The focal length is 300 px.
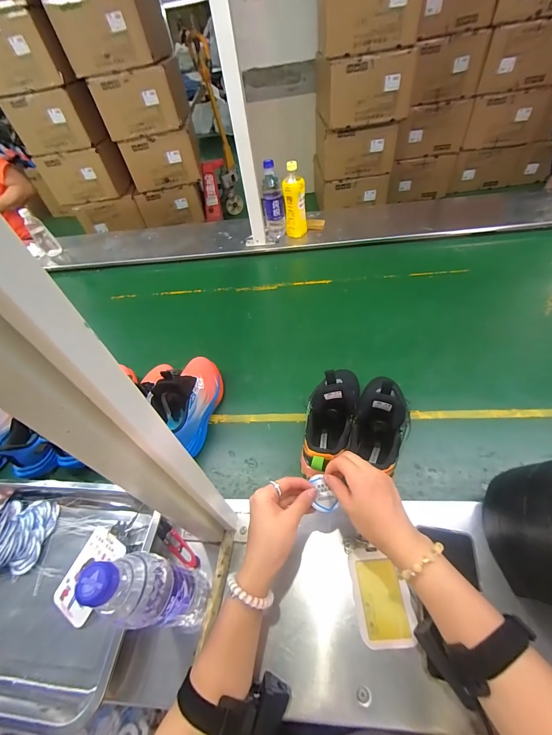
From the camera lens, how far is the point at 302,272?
1.05 meters

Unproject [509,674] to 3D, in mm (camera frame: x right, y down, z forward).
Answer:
(212, 278, 273)

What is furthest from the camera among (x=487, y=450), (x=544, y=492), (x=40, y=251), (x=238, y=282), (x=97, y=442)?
(x=40, y=251)

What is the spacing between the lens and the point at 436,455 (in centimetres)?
53.9

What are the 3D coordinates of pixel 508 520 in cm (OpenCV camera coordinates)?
(29.9, 19.7, 38.8)

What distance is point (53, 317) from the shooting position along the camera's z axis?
14.4 cm

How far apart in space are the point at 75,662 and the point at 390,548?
1.423ft

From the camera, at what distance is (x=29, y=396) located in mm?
165

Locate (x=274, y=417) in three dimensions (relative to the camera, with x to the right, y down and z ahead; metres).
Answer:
(-0.003, 0.104, 0.620)

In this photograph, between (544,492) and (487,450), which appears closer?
(544,492)

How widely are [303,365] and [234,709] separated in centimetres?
55.2

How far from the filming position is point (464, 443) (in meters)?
0.55

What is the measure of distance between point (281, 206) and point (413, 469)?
892 millimetres

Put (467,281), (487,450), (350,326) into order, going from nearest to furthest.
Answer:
(487,450), (350,326), (467,281)

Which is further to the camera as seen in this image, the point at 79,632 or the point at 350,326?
the point at 350,326

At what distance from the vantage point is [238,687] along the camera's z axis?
30.9 cm

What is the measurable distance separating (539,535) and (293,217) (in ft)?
3.27

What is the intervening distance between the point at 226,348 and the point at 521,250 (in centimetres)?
92.9

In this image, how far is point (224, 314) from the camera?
902 millimetres

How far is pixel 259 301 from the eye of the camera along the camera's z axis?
0.89 metres

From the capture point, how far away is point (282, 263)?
1062mm

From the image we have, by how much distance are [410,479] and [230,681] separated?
0.37 m

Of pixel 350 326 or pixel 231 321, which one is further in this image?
pixel 231 321
